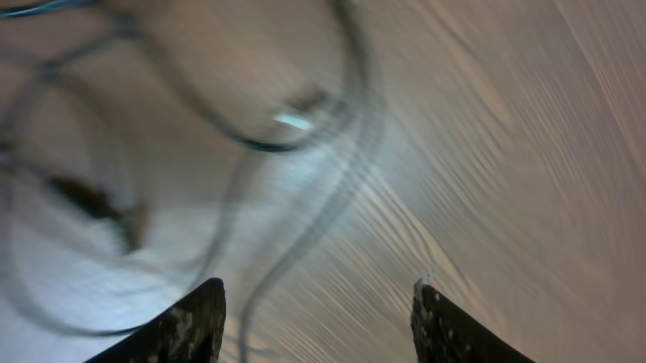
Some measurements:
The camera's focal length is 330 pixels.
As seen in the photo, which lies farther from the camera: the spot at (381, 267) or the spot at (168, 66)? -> The spot at (381, 267).
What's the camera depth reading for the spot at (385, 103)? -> 25.3cm.
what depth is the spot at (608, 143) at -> 32.0cm.
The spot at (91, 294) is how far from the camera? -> 22.4cm.
